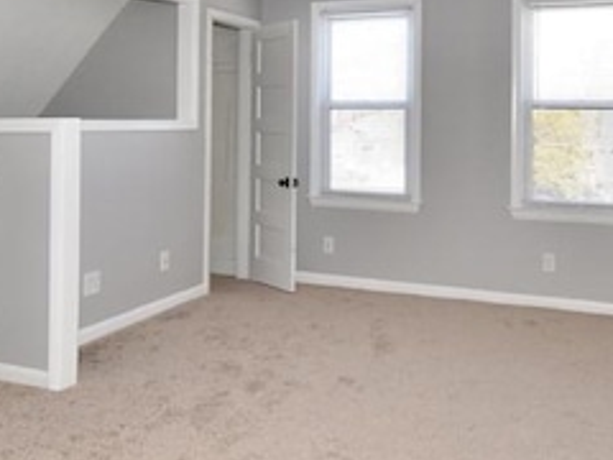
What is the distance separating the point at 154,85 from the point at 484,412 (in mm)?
3287

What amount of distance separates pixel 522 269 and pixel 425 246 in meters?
0.72

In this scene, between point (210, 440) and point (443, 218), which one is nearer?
point (210, 440)

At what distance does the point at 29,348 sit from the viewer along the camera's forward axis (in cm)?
386

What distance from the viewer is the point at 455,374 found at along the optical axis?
13.5ft

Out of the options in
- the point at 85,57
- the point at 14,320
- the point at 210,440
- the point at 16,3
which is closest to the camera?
the point at 210,440

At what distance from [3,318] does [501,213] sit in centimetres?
337

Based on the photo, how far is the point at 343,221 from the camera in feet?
19.9

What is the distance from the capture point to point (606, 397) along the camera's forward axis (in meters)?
3.81

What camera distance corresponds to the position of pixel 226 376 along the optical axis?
4.05 m

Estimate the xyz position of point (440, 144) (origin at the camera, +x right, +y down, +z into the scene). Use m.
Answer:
(1.00, -0.65, 5.62)

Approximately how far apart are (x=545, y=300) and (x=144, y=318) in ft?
9.04

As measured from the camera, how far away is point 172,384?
154 inches

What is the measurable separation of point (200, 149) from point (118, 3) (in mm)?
1325

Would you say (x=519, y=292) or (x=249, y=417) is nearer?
(x=249, y=417)

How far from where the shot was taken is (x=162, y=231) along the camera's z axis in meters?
5.18

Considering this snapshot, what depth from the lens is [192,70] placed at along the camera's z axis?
5282mm

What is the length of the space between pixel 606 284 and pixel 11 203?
12.6 feet

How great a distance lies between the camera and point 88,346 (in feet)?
14.8

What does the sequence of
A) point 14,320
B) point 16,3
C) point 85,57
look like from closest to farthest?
point 14,320, point 16,3, point 85,57

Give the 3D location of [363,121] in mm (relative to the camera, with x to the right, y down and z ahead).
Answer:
(452, -871, 5912)

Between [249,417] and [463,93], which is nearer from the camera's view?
[249,417]

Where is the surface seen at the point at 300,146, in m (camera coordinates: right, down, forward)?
(-0.05, -0.69, 6.11)
